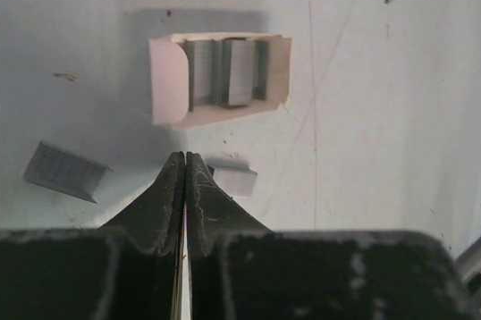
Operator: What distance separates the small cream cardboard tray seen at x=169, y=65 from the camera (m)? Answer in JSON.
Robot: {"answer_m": 0.127}
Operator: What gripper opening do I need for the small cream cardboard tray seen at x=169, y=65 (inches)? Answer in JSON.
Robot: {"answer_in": 1.4}
